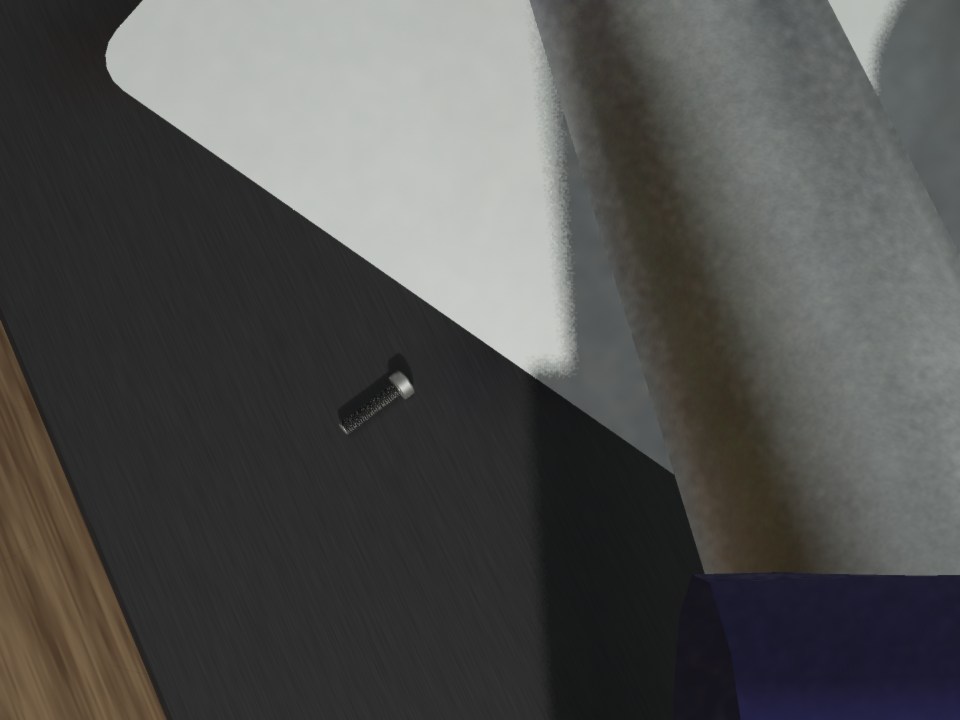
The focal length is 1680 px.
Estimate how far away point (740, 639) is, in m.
0.207
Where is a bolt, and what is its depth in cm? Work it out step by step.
Pixel: (379, 401)
Opposite edges: (342, 429), (408, 380)
Span in pixels = sqrt((408 - 342)^2 + (429 - 380)^2) = 82 px
True span: about 2.7 cm
Distance from the camera = focal length * true span / span in pixels = 1680 * 2.7 / 82 = 55.3 cm
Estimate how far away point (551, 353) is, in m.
0.575
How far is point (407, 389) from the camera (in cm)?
56.3
